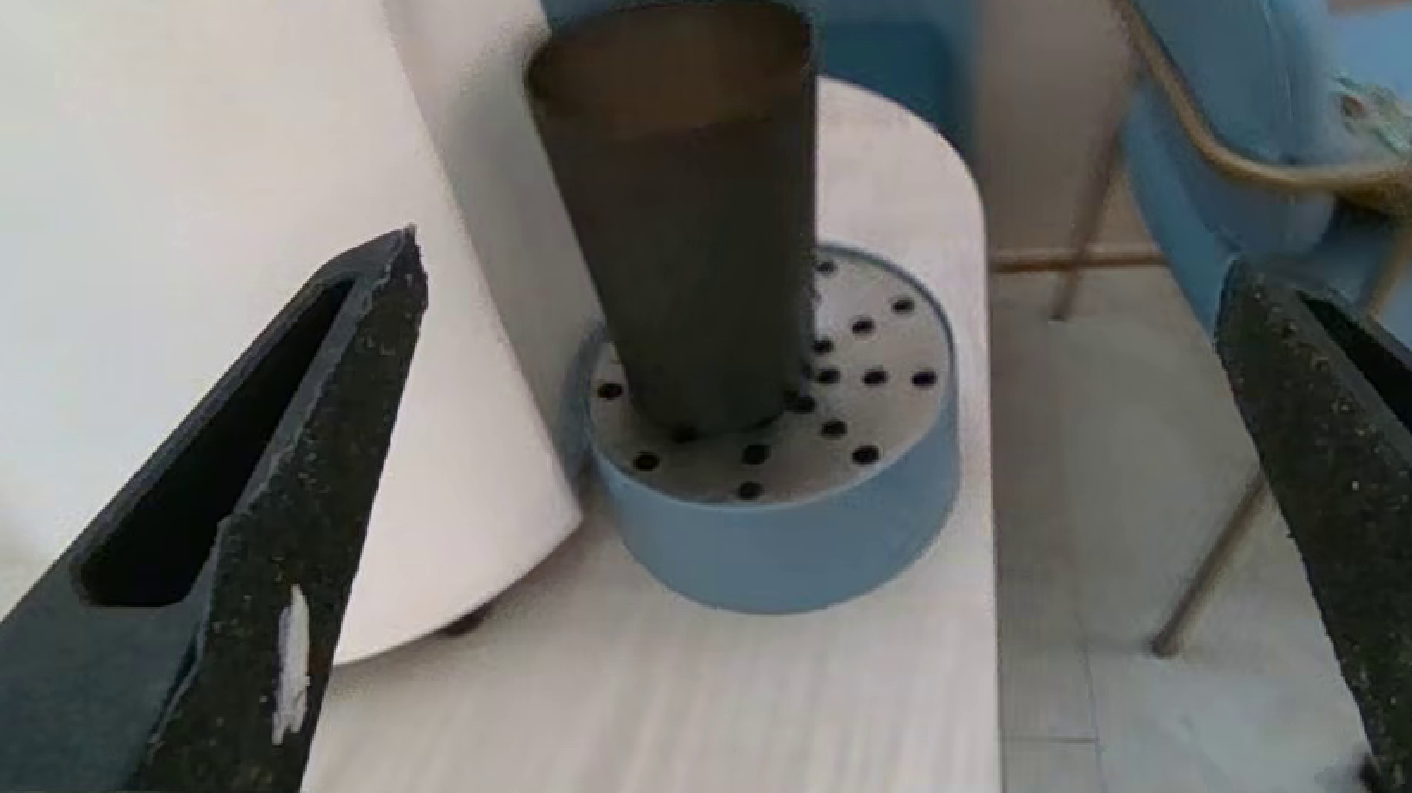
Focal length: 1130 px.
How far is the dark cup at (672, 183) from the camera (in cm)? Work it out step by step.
Actual size ≈ 13.0 cm
Opposite edges: (672, 2), (672, 430)
Apparent size = 430 − 2 = 428 px
Depth = focal length × actual size ÷ apparent size = 1130 × 13.0 ÷ 428 = 34.3 cm
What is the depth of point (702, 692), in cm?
34.1
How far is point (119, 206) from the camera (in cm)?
25.9
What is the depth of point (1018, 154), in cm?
151.4
